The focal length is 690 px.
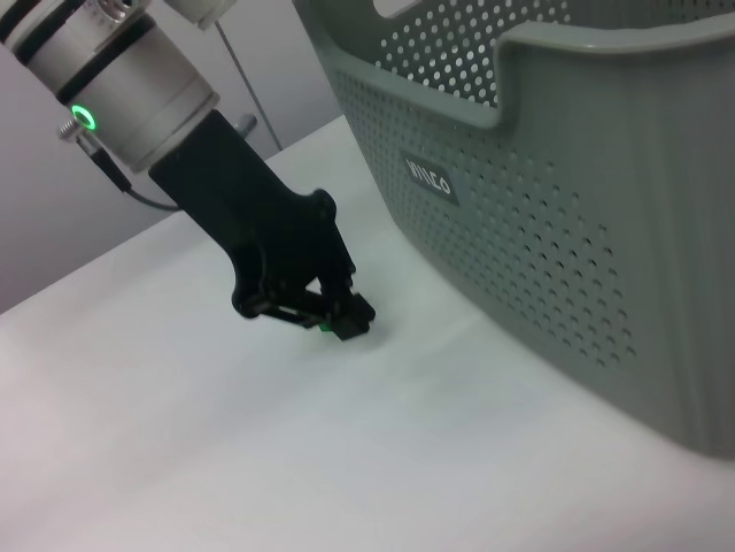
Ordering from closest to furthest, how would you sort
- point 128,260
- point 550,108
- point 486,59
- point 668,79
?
point 668,79, point 550,108, point 486,59, point 128,260

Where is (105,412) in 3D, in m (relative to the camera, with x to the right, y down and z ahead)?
(-0.188, 0.092, 0.490)

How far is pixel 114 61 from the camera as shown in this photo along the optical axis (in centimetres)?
30.7

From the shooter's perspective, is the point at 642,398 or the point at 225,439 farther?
the point at 225,439

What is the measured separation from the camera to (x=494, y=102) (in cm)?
55.4

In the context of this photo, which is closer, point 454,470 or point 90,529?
point 454,470

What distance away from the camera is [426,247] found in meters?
0.438

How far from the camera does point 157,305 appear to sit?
22.80 inches

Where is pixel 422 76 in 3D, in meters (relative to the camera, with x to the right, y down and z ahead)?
(0.036, -0.153, 0.526)

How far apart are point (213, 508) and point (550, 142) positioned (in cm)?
26.8

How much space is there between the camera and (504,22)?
1.766 ft

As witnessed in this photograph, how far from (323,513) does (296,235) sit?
142 millimetres

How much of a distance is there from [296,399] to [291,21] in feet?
1.590

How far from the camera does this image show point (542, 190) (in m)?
0.254

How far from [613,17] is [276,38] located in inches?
14.22

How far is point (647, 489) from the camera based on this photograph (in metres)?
0.292

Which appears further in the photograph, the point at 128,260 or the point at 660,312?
the point at 128,260

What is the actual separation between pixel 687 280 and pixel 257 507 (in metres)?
0.248

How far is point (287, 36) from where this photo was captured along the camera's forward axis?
0.759 m

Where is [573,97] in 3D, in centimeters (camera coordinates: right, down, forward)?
(5.7, -5.3, 20.2)

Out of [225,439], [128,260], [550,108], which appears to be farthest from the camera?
[128,260]

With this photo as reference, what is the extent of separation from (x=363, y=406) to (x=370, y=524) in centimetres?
7.6

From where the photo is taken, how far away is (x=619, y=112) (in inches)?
7.49
